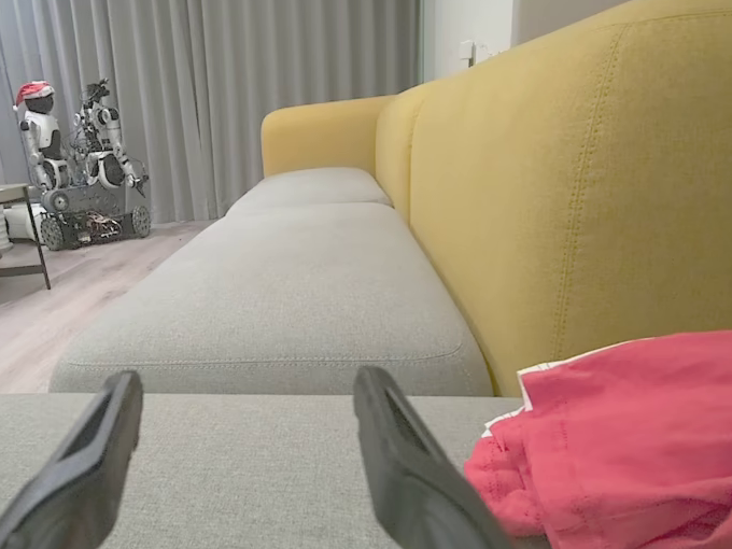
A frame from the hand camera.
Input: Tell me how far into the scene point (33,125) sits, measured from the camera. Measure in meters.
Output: 3.223 m.
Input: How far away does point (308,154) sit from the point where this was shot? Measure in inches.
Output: Depth: 112.7 in.
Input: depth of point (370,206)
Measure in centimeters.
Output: Its depth is about 156.2 cm.
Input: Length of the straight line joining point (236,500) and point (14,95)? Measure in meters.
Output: That's roughly 4.159 m.
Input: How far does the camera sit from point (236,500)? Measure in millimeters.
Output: 289 mm or so.
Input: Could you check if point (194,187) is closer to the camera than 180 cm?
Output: no
